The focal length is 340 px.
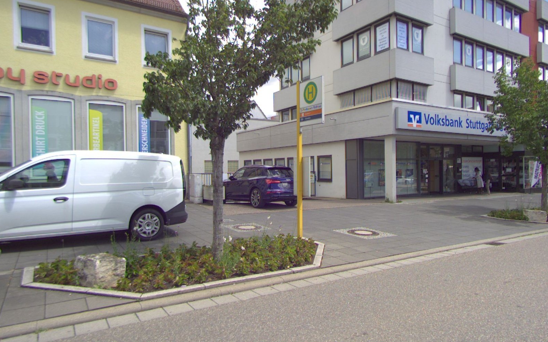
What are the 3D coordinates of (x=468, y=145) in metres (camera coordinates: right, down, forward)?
(13.38, -1.65, 23.65)

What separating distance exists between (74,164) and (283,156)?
54.4 feet

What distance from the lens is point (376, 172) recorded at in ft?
59.3

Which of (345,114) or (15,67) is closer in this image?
(15,67)

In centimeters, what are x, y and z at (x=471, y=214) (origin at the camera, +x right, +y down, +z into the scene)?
(681, 146, 1190)

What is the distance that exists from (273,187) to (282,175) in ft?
1.91

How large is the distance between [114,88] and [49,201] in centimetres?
819

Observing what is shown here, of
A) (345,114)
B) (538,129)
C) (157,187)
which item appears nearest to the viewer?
(157,187)

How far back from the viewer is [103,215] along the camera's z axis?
6481 mm

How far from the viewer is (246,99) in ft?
17.7

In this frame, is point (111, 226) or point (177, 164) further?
point (177, 164)

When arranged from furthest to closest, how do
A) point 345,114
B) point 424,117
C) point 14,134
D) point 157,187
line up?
1. point 345,114
2. point 424,117
3. point 14,134
4. point 157,187

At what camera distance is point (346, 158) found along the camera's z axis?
1745 cm

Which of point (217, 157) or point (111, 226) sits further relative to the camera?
point (111, 226)

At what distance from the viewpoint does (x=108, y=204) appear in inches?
256

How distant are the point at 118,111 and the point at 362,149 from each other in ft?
38.2

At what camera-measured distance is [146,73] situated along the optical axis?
4.87m

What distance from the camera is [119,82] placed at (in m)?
13.1

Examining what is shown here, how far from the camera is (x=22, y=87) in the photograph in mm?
11323

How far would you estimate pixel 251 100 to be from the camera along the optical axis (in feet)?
18.8

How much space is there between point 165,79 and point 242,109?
4.30 feet

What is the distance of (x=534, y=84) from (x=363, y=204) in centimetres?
762

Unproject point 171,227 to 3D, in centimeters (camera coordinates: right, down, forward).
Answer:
(-247, 132, 810)
